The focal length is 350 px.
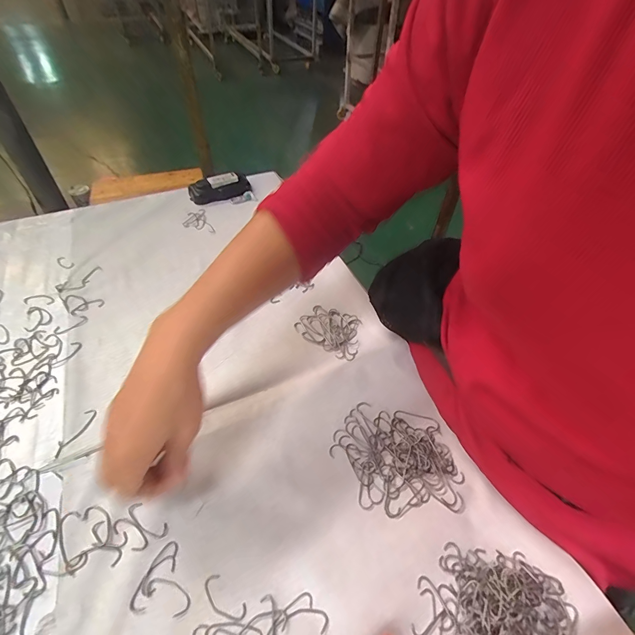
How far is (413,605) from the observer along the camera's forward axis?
0.264 meters

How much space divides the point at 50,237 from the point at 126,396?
0.449 metres

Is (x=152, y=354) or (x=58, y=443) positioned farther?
(x=58, y=443)

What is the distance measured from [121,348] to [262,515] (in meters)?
0.261

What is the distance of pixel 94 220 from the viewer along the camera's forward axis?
57.7 centimetres

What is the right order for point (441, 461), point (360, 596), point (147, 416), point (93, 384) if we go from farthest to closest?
point (93, 384)
point (441, 461)
point (360, 596)
point (147, 416)

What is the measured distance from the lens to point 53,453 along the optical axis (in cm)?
33.0

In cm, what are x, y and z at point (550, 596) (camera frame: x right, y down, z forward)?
(17.7, 21.1, 26.5)

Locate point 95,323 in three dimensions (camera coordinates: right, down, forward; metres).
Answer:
(-0.278, 0.007, 0.439)

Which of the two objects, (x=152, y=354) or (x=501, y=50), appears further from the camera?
(x=152, y=354)

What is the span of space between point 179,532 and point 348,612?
0.147 meters

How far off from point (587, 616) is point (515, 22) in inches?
15.15

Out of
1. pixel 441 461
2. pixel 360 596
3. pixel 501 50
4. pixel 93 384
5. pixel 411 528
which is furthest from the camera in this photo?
pixel 93 384

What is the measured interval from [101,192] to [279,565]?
3.219 ft

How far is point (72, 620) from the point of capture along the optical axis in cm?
25.4

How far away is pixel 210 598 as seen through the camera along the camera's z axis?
0.265m

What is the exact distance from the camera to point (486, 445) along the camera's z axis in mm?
308

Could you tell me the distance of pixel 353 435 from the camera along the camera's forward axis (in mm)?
351

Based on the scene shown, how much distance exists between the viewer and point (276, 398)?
37.3cm

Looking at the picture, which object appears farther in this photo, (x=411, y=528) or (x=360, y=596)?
(x=411, y=528)

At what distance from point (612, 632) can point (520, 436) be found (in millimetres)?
151

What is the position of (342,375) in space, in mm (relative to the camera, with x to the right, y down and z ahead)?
(28, 64, 389)

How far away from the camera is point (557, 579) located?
0.892 feet
